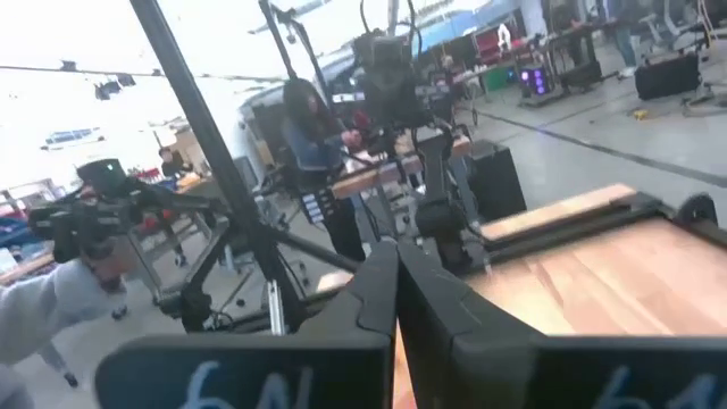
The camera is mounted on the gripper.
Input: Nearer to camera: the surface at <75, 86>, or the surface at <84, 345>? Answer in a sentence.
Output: The surface at <84, 345> sits closer.
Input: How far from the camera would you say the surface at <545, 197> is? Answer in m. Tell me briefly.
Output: Close to 2.88 m.
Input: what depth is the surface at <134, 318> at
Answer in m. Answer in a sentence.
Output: It's 3.54 m away.
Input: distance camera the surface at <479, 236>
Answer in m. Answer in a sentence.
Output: That's 0.76 m.
